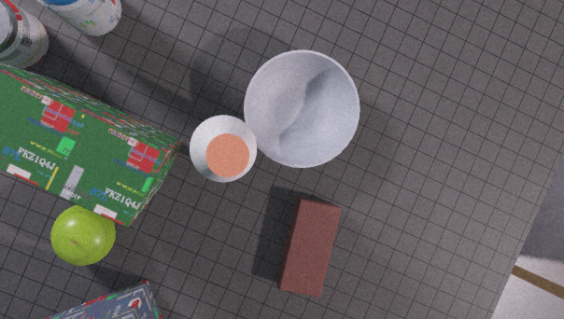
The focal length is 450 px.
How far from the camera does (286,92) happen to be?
53.8cm

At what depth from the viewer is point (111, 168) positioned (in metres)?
0.307

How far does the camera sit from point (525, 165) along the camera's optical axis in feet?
1.963

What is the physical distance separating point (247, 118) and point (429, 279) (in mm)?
312

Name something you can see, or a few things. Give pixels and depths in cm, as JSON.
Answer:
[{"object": "bowl", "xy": [302, 108], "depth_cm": 54.2}, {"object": "bottle", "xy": [223, 148], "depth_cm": 30.5}]

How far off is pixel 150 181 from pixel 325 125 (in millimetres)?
278

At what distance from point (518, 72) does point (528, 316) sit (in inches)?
48.10

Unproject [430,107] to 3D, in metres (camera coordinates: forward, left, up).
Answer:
(0.572, -0.184, 0.065)

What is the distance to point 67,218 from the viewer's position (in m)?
0.461

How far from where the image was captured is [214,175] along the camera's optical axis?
38.1cm

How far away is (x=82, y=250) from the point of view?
1.506ft

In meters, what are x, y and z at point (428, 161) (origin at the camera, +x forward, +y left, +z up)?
(0.577, -0.183, -0.002)

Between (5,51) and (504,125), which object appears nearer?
(5,51)

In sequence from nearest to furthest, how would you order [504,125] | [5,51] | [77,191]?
[77,191] < [5,51] < [504,125]

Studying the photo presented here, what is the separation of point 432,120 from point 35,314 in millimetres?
531

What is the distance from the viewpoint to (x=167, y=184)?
52.7cm

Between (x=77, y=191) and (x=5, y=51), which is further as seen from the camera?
(x=5, y=51)

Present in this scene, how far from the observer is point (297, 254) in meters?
0.532
